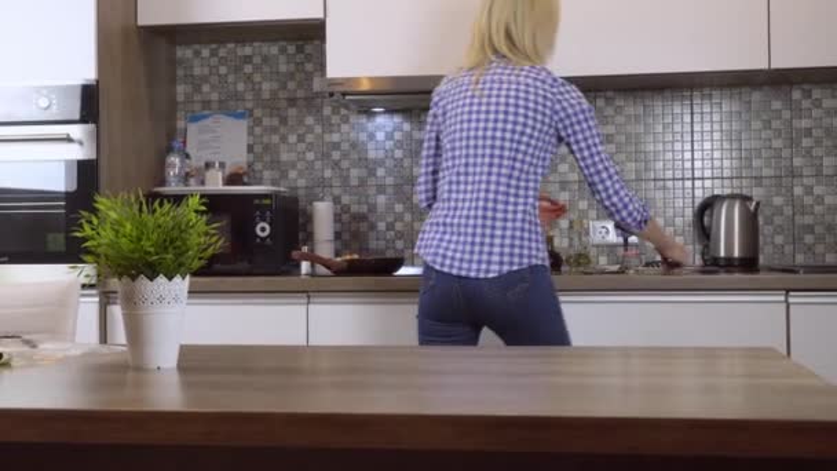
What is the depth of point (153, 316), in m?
1.291
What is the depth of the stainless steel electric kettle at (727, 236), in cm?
280.9
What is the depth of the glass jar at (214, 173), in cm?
310.7
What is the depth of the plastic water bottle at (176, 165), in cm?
311.5
